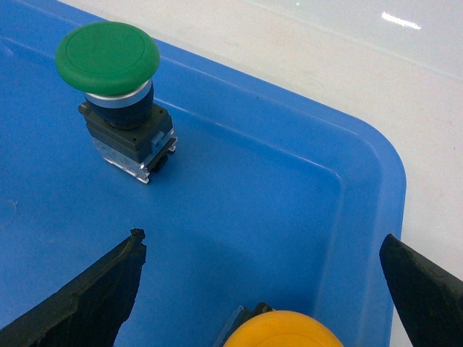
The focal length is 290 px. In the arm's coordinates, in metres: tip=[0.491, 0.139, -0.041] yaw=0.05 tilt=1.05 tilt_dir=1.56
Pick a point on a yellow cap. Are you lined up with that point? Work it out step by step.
Yellow cap: at (286, 332)
Spot straight below the gripper: (240, 279)
Error right in the image ≈ 0.003 m
Error up in the image ≈ -0.028 m
Image right, in the arm's axes = (cos(yaw), sin(yaw)) = (cos(0.05), sin(0.05)) = (0.999, 0.050)
Image up, in the arm's axes = (-sin(yaw), cos(yaw)) = (-0.050, 0.999)
Move = error right · image right + error up · image up = 0.003 · (0.999, 0.050) + (-0.028) · (-0.050, 0.999) = (0.004, -0.028) m
Goal = tip + move = (0.491, 0.139) + (0.004, -0.028) = (0.495, 0.111) m
Distance to move = √(0.004² + (-0.028)²) = 0.028 m
Lined up (within 0.02 m)? 0.028 ≥ 0.02, so no
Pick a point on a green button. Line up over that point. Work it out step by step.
Green button: at (109, 57)
Spot straight below the gripper: (240, 279)
Error right in the image ≈ -0.061 m
Error up in the image ≈ 0.065 m
Image right, in the arm's axes = (cos(yaw), sin(yaw)) = (cos(0.05), sin(0.05)) = (0.999, 0.050)
Image up, in the arm's axes = (-sin(yaw), cos(yaw)) = (-0.050, 0.999)
Move = error right · image right + error up · image up = -0.061 · (0.999, 0.050) + 0.065 · (-0.050, 0.999) = (-0.064, 0.062) m
Goal = tip + move = (0.491, 0.139) + (-0.064, 0.062) = (0.427, 0.201) m
Distance to move = √((-0.064)² + 0.062²) = 0.089 m
Lined up before moving (within 0.02 m)? 0.089 ≥ 0.02, so no
